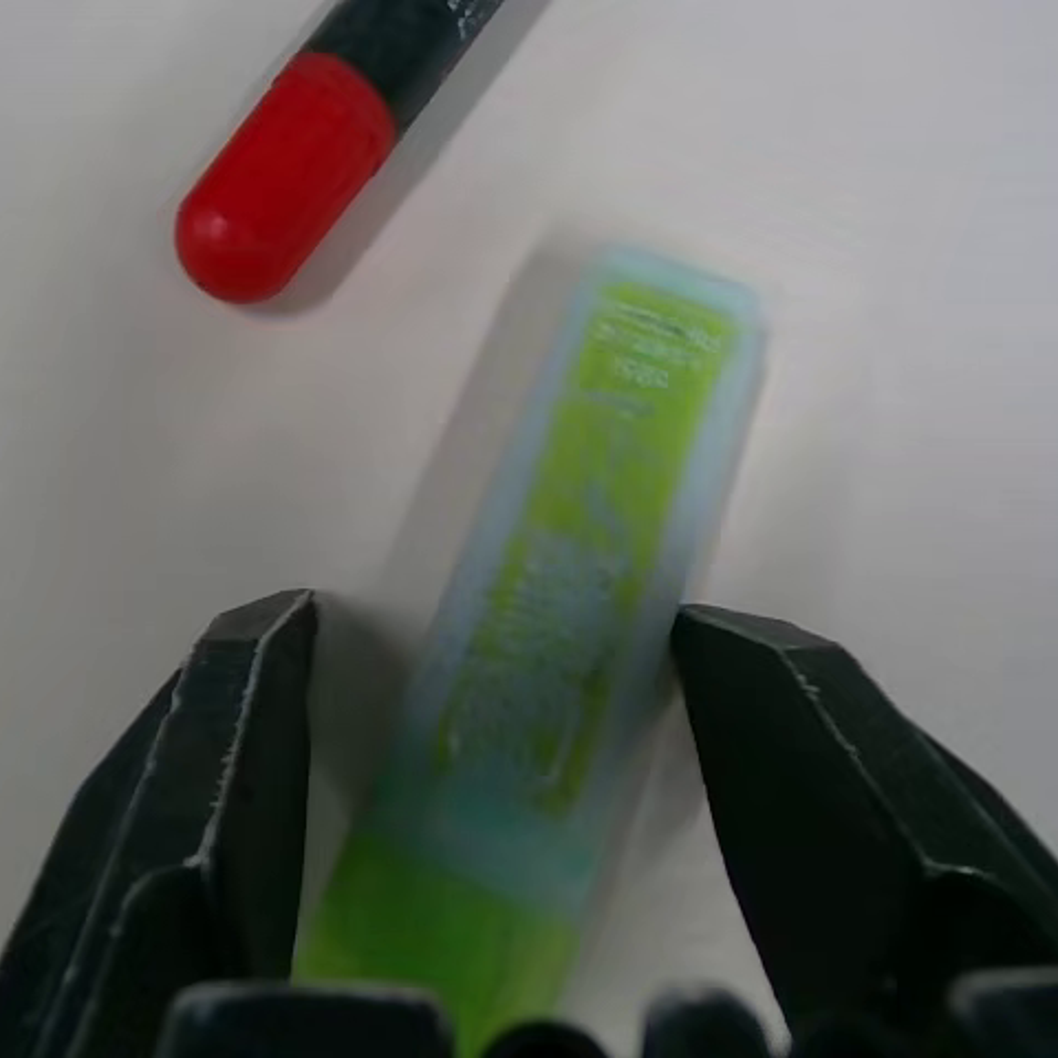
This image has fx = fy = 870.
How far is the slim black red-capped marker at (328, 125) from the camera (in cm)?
11.2
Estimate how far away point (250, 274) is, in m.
0.111
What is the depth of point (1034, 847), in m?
0.061
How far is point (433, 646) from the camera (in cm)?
10.2
